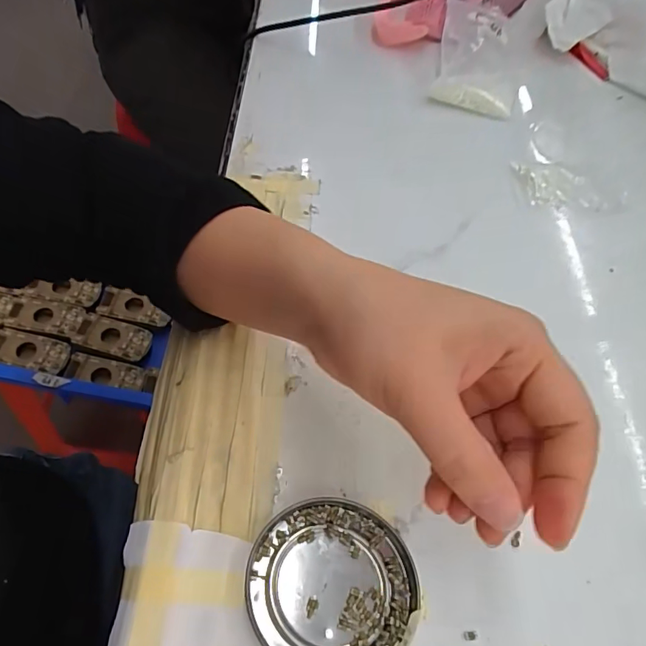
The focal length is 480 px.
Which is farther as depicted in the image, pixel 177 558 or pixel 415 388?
pixel 177 558

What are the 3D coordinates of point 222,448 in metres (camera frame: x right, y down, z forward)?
(-0.056, 0.069, 0.249)

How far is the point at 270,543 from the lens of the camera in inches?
8.89

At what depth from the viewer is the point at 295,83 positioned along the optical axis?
0.504m

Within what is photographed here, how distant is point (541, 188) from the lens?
399mm

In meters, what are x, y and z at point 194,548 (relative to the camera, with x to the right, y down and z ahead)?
(-0.064, 0.112, 0.219)

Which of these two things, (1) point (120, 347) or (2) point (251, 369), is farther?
(1) point (120, 347)

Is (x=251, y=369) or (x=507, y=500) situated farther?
(x=251, y=369)

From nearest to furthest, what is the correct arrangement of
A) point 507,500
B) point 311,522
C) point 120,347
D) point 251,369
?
1. point 507,500
2. point 311,522
3. point 251,369
4. point 120,347

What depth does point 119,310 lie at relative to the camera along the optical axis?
62.3 cm

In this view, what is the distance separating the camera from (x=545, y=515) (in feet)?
0.567

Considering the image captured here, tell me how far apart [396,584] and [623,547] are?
0.398 feet

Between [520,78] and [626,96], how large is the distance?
0.098 meters

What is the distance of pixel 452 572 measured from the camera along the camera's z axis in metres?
0.234

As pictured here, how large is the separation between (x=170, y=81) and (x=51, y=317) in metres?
0.563

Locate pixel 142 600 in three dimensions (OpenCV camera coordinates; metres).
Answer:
(-0.086, 0.132, 0.206)

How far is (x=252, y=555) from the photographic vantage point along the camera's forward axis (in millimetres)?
221

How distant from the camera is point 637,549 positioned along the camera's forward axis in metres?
0.252

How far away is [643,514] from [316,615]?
0.183m

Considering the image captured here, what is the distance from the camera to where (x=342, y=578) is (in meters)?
0.224

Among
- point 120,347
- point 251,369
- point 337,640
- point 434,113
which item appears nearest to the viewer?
point 337,640

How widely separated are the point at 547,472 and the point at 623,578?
0.393 feet

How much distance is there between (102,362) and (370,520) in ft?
1.508
